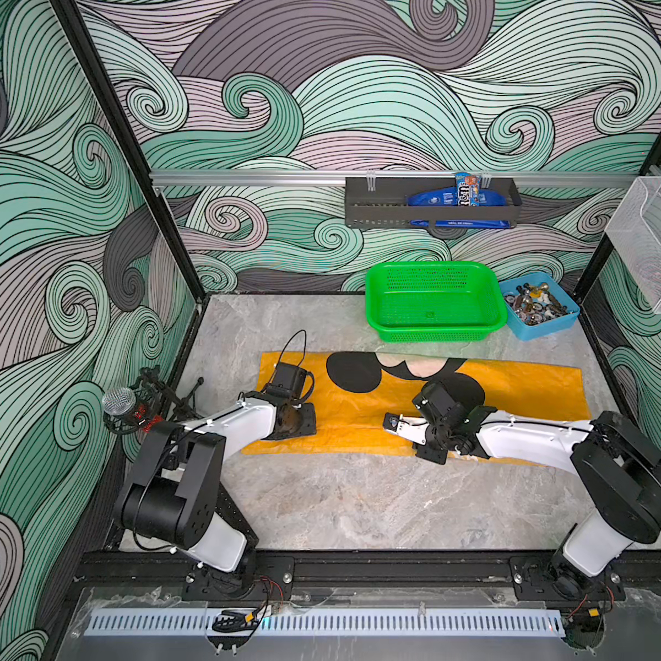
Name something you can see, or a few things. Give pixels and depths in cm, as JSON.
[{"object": "blue snack packet", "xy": [468, 190], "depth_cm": 91.5}, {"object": "blue bin of small parts", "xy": [537, 305], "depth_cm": 119.9}, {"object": "white slotted cable duct", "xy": [537, 622], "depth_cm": 71.0}]
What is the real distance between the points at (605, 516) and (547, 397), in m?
0.545
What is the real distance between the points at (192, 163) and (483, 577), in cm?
109.8
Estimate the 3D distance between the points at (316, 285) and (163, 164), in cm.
50.7
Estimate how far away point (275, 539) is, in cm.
79.7
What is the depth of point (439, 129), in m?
0.902
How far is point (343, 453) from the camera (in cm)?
91.3
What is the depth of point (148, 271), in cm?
100.6
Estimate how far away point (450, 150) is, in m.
0.941
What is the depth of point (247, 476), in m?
0.877
